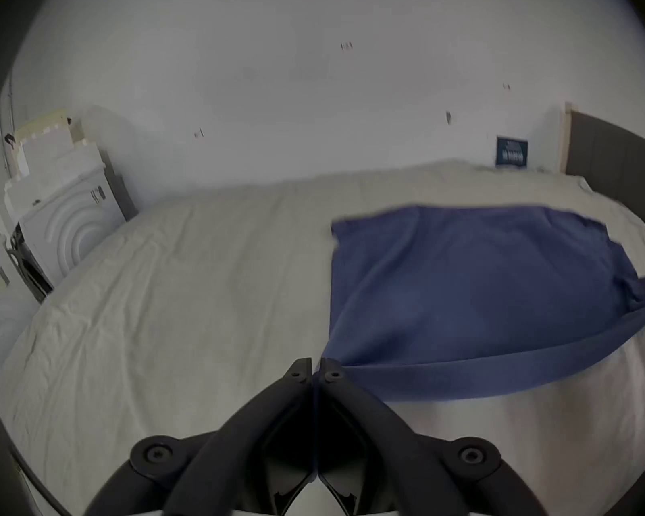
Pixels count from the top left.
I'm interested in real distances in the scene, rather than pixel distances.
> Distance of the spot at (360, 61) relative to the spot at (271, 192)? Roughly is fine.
Approximately 55 centimeters
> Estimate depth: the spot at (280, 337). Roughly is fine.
Approximately 24 centimeters
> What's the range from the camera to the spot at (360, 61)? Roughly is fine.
Approximately 58 centimeters
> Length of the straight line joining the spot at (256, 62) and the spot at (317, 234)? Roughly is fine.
Approximately 72 centimeters
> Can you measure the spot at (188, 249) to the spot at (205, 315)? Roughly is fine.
Approximately 24 centimeters
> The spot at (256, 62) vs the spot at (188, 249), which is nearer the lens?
The spot at (188, 249)
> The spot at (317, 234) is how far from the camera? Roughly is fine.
Approximately 41 centimeters
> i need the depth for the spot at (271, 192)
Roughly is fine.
Approximately 67 centimeters
